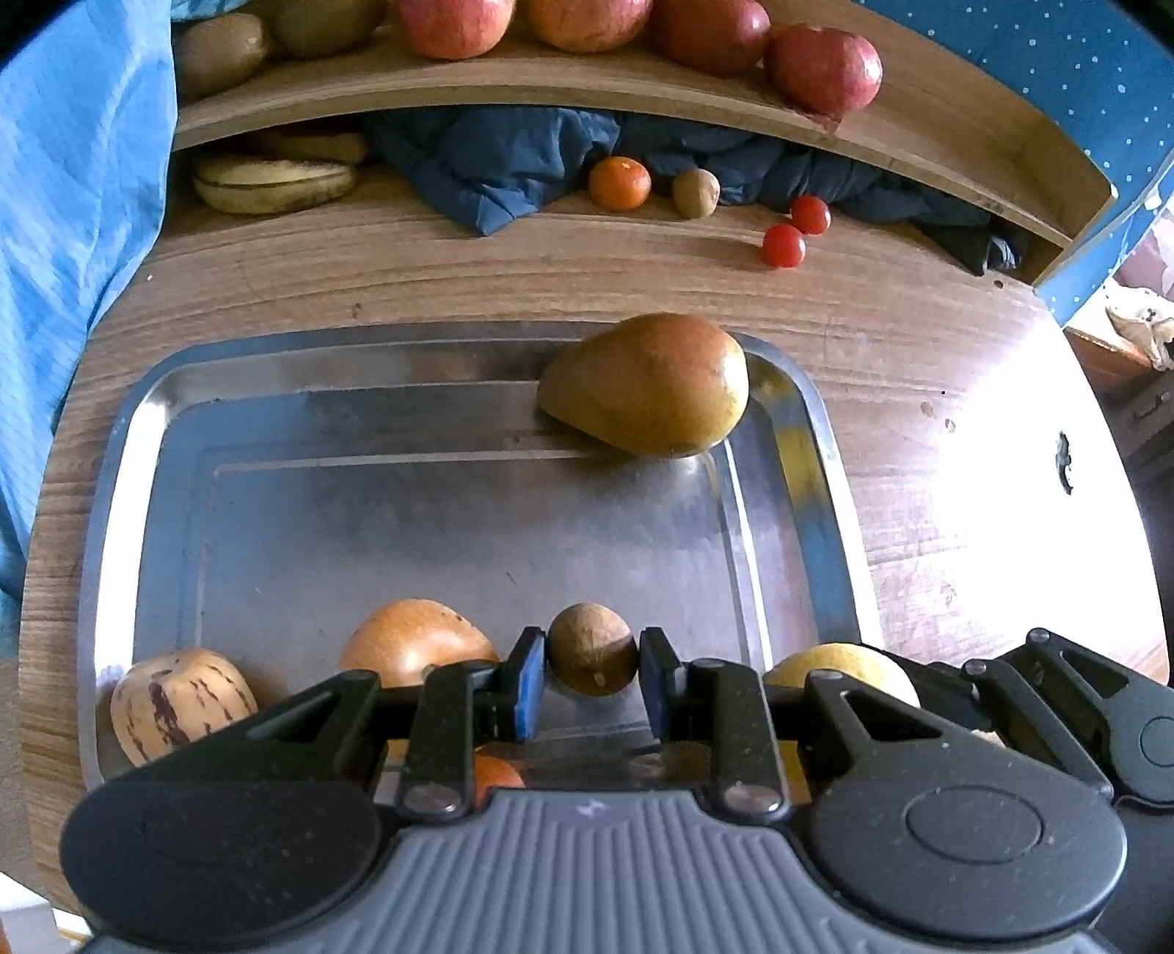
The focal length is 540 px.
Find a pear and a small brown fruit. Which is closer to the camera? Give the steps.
Pear: at (646, 386), depth ≈ 17.0 cm
Small brown fruit: at (591, 659), depth ≈ 14.1 cm
Depths: 14.1 < 17.0
Closer to the camera: small brown fruit
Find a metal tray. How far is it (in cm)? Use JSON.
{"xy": [469, 506], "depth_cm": 19.2}
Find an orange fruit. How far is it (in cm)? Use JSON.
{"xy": [415, 641], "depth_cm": 13.6}
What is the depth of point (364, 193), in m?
0.246
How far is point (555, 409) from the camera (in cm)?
19.8
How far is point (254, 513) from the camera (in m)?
0.176
